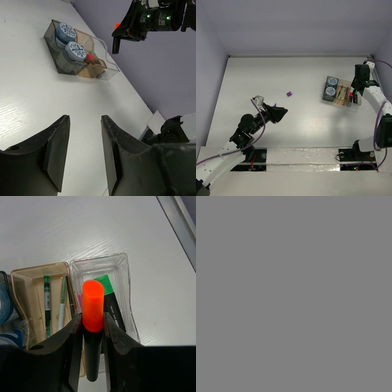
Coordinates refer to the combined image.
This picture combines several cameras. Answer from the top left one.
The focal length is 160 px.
The nearer to the camera, of the containers seen at <78, 54> and the point at <186, 74>, is the containers seen at <78, 54>.
The distance of the containers seen at <78, 54> from the point at <93, 105> is about 16 cm.
In this photo, of the point at <77, 129> and the point at <17, 123>, the one closer to the camera is the point at <17, 123>.
Measured from the camera, the point at <13, 14> is 46 cm away.
The point at <191, 96> sits deeper in the scene than the point at <93, 105>, by 23 cm.
From the lens, the point at <52, 43> is about 48 cm away.
The point at <191, 96> and the point at <13, 14> are 74 cm apart.
